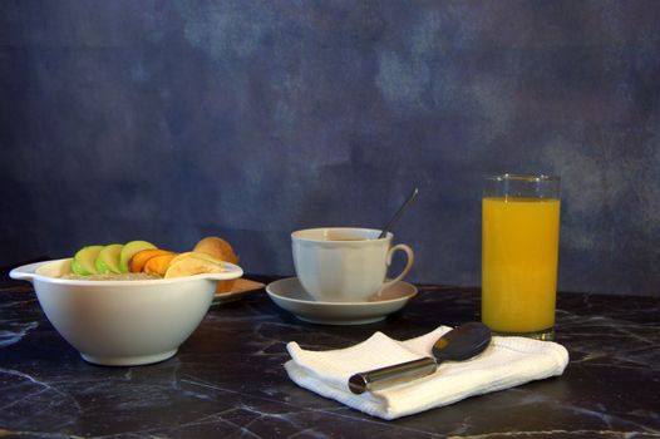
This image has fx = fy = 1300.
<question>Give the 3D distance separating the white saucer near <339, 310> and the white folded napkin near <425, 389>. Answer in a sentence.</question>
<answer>The distance of the white saucer near <339, 310> from the white folded napkin near <425, 389> is about 25.5 centimeters.</answer>
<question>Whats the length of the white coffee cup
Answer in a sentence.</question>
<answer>A ruler laid along the white coffee cup would read about 11.4 centimeters.</answer>
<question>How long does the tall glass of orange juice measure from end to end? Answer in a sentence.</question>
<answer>Tip to tip, the tall glass of orange juice measures about 14.7 centimeters.</answer>
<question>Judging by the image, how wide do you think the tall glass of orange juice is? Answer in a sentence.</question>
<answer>Measured across, the tall glass of orange juice comes to 6.9 centimeters.</answer>
